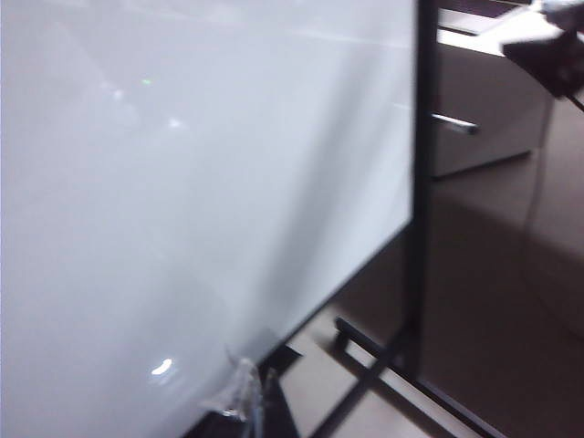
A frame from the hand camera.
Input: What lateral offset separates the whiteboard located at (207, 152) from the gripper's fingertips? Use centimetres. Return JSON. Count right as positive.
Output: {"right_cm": -7.5}
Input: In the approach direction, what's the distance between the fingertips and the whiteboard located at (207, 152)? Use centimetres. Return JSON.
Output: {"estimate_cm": 28.6}
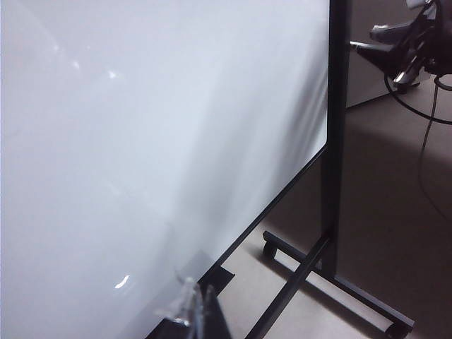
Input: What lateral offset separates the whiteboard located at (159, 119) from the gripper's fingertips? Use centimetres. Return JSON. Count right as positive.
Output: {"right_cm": -6.2}
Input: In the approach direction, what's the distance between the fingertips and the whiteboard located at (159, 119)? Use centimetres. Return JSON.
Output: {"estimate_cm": 22.5}
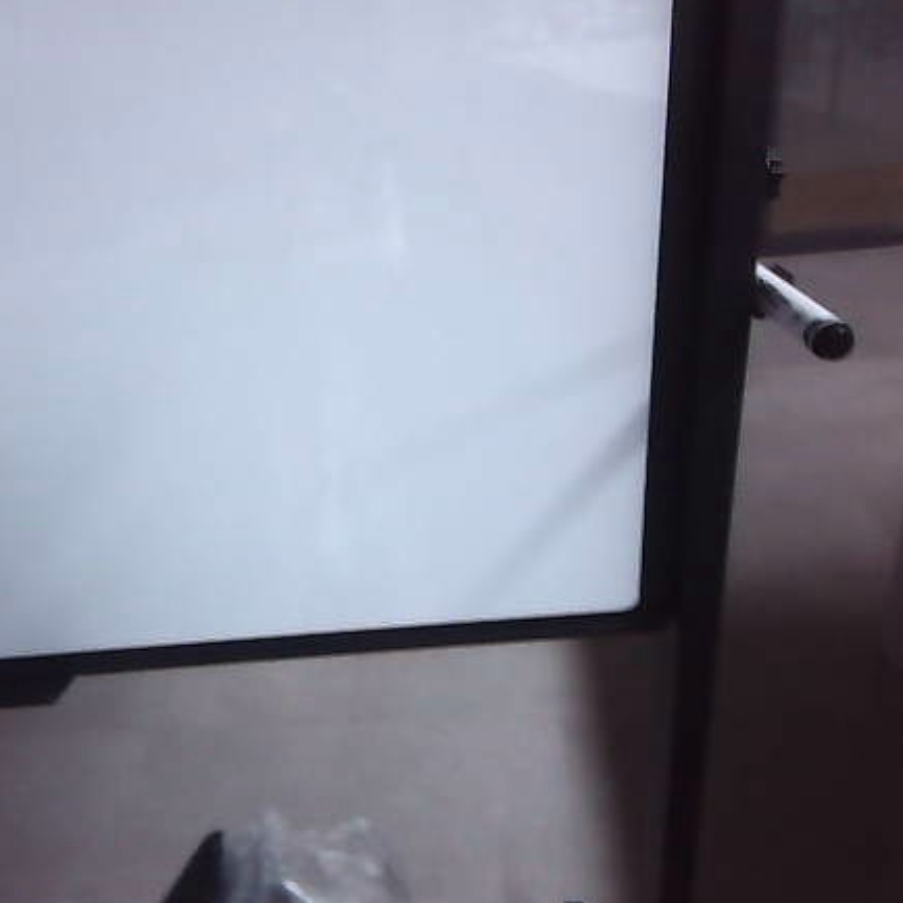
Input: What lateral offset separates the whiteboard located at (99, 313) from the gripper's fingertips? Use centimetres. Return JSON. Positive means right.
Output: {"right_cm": -10.2}
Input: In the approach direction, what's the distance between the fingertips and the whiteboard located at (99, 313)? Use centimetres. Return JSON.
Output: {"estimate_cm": 34.4}
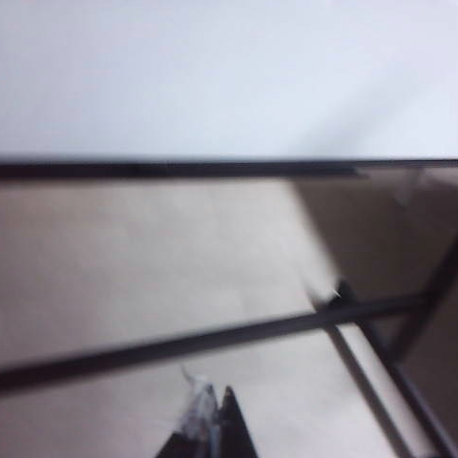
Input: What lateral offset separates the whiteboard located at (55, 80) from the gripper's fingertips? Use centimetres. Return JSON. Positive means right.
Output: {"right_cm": -18.5}
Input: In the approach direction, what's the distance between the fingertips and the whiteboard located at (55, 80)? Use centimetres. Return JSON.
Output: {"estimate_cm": 36.1}
